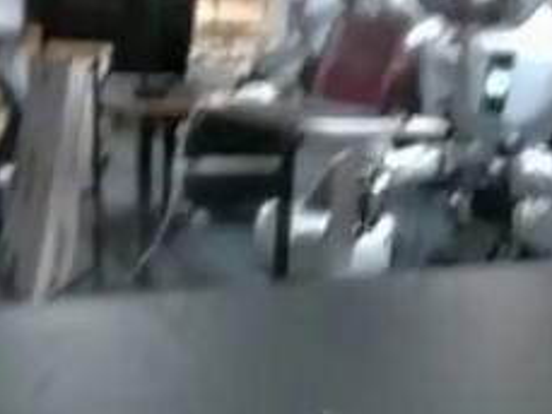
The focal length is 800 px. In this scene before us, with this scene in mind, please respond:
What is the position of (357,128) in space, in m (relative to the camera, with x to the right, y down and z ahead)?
(0.171, -0.164, 1.714)

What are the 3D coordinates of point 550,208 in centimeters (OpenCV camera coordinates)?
(71.7, 0.6, 212.4)

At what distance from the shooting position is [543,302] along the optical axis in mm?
702

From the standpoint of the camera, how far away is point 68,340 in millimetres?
549

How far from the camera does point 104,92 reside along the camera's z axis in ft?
7.998

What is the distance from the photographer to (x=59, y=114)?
2453 millimetres

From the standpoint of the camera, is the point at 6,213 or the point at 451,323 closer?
the point at 451,323

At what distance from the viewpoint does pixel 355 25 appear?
2.051 m

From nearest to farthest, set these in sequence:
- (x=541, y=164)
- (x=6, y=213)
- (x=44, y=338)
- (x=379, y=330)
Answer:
(x=44, y=338) → (x=379, y=330) → (x=541, y=164) → (x=6, y=213)

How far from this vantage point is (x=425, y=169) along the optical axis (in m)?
2.277

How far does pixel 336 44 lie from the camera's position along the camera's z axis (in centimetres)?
209.4

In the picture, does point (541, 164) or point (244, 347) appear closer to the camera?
point (244, 347)

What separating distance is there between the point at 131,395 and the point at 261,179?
11.958 ft

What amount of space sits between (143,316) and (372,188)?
5.401 ft

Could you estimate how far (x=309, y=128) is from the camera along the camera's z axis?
173.0 centimetres

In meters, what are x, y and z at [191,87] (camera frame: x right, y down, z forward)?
(-0.293, -0.404, 2.723)

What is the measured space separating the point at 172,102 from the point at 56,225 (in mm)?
561

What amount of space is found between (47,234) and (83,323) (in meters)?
2.024

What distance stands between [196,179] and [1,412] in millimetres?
3651

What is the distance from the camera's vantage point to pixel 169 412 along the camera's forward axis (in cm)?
46.4

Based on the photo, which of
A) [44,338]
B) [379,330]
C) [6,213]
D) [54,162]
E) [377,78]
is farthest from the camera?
[6,213]

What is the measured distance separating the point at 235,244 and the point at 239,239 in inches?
2.22

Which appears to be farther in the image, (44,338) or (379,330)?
(379,330)
